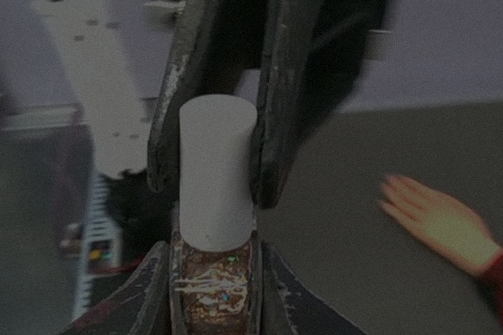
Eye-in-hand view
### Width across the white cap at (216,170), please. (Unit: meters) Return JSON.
{"result_m": 0.014}

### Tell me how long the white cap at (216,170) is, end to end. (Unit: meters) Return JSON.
{"result_m": 0.033}

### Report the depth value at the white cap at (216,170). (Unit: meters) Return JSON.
{"result_m": 0.103}

